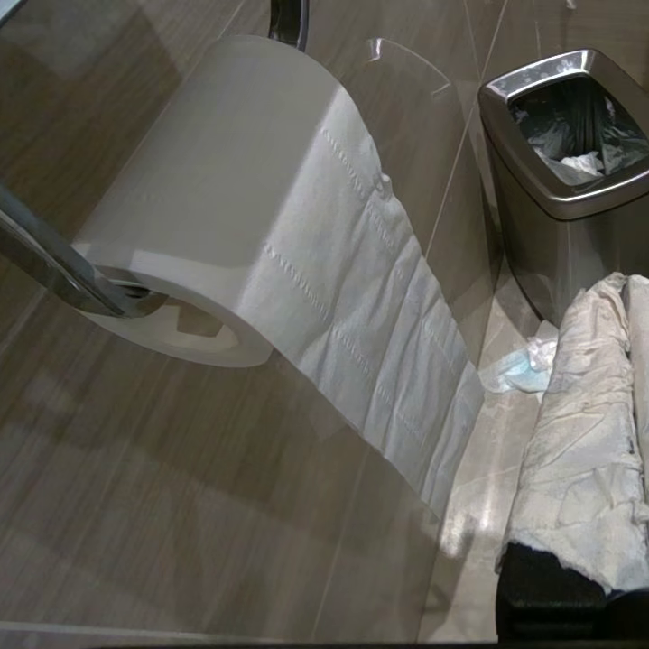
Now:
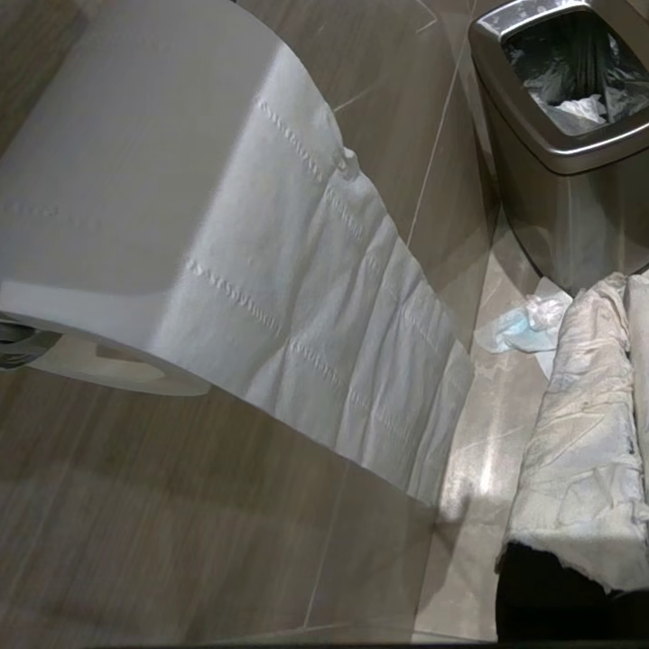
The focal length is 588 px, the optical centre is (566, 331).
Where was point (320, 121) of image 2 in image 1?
[365, 149]
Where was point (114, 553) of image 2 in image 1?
[156, 532]
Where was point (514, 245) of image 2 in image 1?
[517, 292]
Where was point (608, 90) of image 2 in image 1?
[605, 147]
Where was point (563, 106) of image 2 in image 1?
[564, 162]
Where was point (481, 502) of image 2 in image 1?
[482, 537]
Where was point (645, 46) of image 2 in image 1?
[639, 108]
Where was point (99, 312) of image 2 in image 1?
[201, 277]
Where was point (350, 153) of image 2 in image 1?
[386, 178]
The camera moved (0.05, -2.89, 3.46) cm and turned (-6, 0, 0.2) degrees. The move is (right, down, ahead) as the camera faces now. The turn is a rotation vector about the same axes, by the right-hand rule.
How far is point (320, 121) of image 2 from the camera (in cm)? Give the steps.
In image 1: (365, 149)
Lens distortion: small
Corrected for the turn = (365, 149) rotated by (6, 0, -0.2) degrees = (356, 80)
Parallax in y = 80 - 121 = -41 px
Pixels from centre = 80 - 331 = -251 px
Depth = (focal length × move down - pixels from centre × move ahead) / parallax = (588 × (-2.89) - (-251) × 3.46) / (-41) = (-1699.32 - (-868.46)) / (-41) = -830.86 / (-41) = 20.3 cm
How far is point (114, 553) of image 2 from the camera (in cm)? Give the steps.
In image 1: (156, 532)
Lens distortion: too large to triangulate
Depth ≈ 25.0 cm
